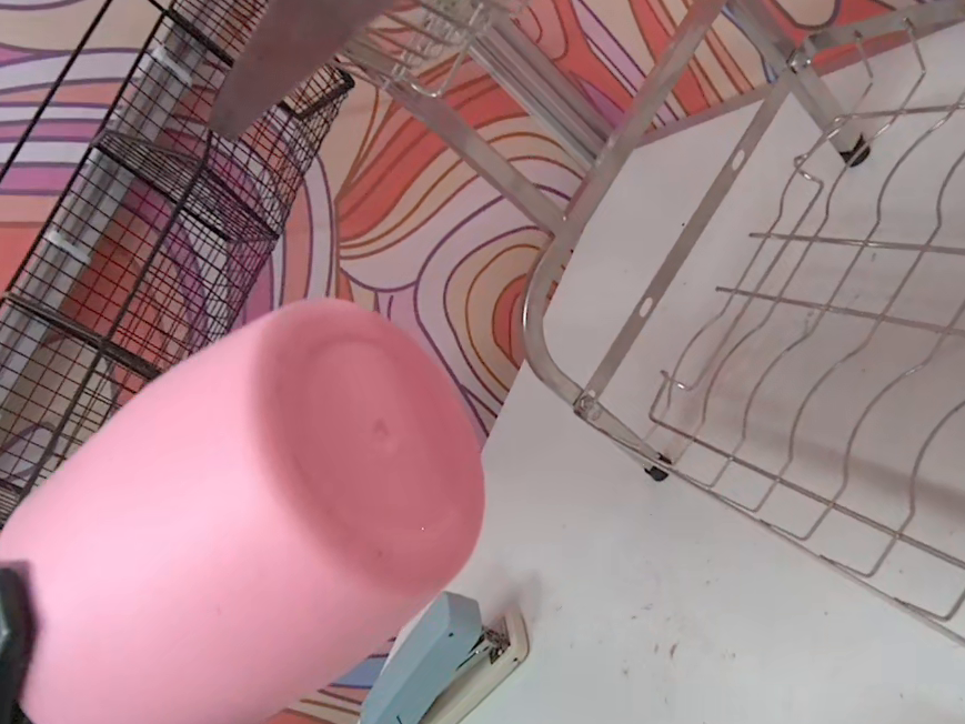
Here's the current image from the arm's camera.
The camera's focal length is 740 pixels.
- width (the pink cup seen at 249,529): 6.6 cm
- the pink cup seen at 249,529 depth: 12.8 cm
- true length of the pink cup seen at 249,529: 11.0 cm
